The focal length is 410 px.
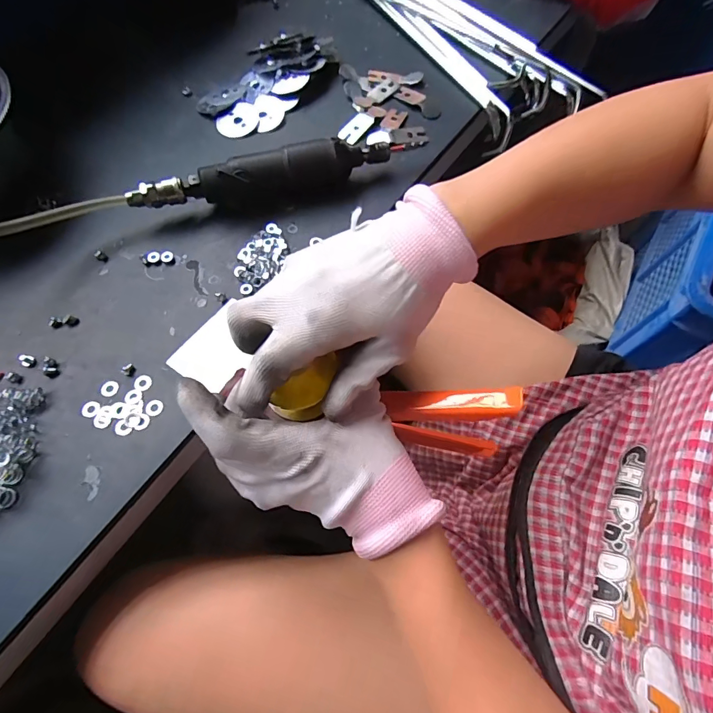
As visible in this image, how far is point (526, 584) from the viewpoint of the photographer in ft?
0.95

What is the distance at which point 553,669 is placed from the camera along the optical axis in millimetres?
257

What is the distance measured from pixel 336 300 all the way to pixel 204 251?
21.0 cm

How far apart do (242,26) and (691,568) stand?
2.298 ft

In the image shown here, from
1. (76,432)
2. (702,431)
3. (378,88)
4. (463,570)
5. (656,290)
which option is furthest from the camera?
(656,290)

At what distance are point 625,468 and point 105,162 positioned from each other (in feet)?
1.95

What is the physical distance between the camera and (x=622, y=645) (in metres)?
0.20

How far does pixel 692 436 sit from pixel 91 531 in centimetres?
35.0

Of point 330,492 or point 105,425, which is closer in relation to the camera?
point 330,492

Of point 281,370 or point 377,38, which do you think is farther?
point 377,38

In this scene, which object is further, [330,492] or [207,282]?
[207,282]

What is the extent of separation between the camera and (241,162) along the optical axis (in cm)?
36.6

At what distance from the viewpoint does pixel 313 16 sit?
546mm

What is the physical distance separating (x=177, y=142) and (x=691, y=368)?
0.51 m

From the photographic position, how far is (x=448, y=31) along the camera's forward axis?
52.5 cm

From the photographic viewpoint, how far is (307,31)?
21.25 inches

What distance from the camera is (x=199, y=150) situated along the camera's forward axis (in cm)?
44.1

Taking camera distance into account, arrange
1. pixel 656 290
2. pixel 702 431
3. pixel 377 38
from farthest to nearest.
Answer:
1. pixel 656 290
2. pixel 377 38
3. pixel 702 431

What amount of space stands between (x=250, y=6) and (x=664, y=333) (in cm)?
68.0

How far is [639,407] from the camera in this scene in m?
0.31

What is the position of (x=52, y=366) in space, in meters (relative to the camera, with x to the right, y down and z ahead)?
(-0.236, 0.008, 0.318)

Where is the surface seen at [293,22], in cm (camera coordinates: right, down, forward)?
(-8.4, -44.4, 54.4)

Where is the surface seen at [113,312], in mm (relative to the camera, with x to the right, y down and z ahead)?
(-203, -37, 343)
